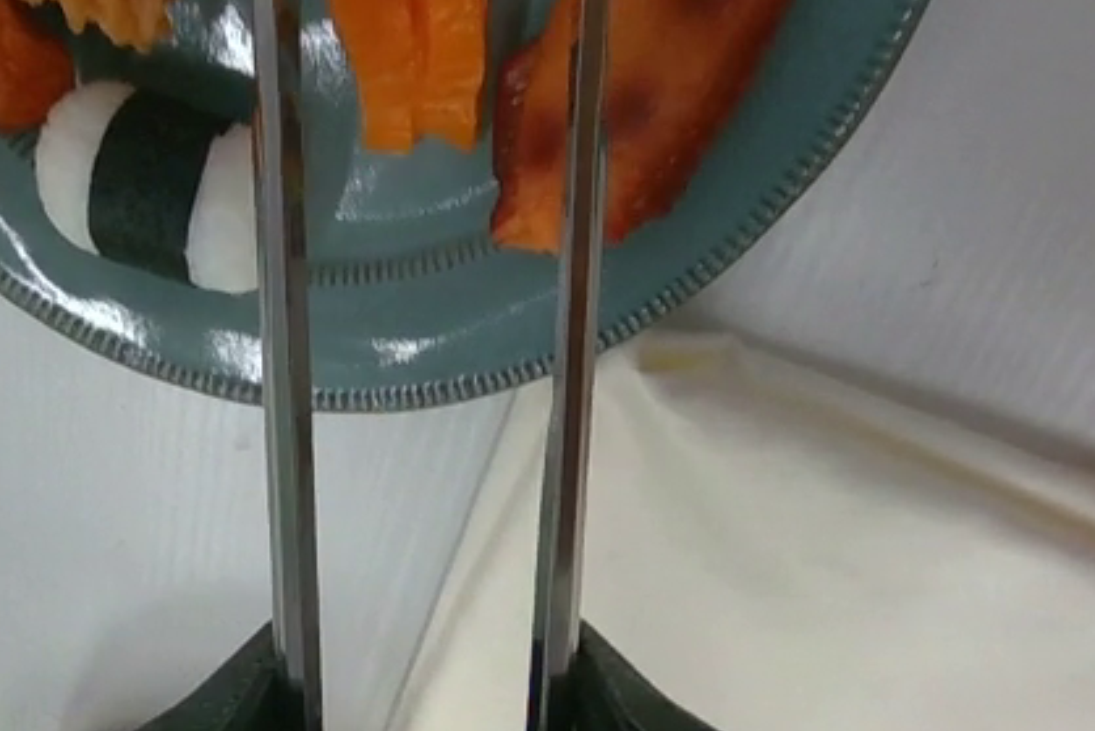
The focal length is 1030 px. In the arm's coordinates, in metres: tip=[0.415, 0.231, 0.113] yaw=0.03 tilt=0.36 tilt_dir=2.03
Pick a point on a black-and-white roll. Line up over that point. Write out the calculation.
Black-and-white roll: at (145, 176)
Spot straight below the gripper: (487, 396)
Error right in the image ≈ -0.062 m
Error up in the image ≈ 0.047 m
Image right, in the arm's axes = (cos(yaw), sin(yaw)) = (cos(0.03), sin(0.03)) = (1.000, 0.030)
Image up, in the arm's axes = (-sin(yaw), cos(yaw)) = (-0.030, 1.000)
Move = error right · image right + error up · image up = -0.062 · (1.000, 0.030) + 0.047 · (-0.030, 1.000) = (-0.063, 0.045) m
Target = tip + move = (0.415, 0.231) + (-0.063, 0.045) = (0.352, 0.276) m
Distance to move = √((-0.063)² + 0.045²) = 0.077 m
Lined up before moving (within 0.02 m)? 0.077 ≥ 0.02, so no
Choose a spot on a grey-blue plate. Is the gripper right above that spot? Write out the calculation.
Grey-blue plate: at (430, 315)
Spot straight below the gripper: (487, 396)
Error right in the image ≈ -0.013 m
Error up in the image ≈ 0.015 m
Image right, in the arm's axes = (cos(yaw), sin(yaw)) = (cos(0.03), sin(0.03)) = (1.000, 0.030)
Image up, in the arm's axes = (-sin(yaw), cos(yaw)) = (-0.030, 1.000)
Move = error right · image right + error up · image up = -0.013 · (1.000, 0.030) + 0.015 · (-0.030, 1.000) = (-0.013, 0.015) m
Target = tip + move = (0.415, 0.231) + (-0.013, 0.015) = (0.402, 0.246) m
Distance to move = √((-0.013)² + 0.015²) = 0.01985 m
Lined up (within 0.02 m)? 0.01985 < 0.02, so yes
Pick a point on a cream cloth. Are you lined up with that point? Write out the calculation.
Cream cloth: at (967, 630)
Spot straight below the gripper: (487, 396)
Error right in the image ≈ 0.110 m
Error up in the image ≈ -0.048 m
Image right, in the arm's axes = (cos(yaw), sin(yaw)) = (cos(0.03), sin(0.03)) = (1.000, 0.030)
Image up, in the arm's axes = (-sin(yaw), cos(yaw)) = (-0.030, 1.000)
Move = error right · image right + error up · image up = 0.110 · (1.000, 0.030) + (-0.048) · (-0.030, 1.000) = (0.111, -0.045) m
Target = tip + move = (0.415, 0.231) + (0.111, -0.045) = (0.526, 0.186) m
Distance to move = √(0.111² + (-0.045)²) = 0.120 m
Lined up (within 0.02 m)? 0.120 ≥ 0.02, so no
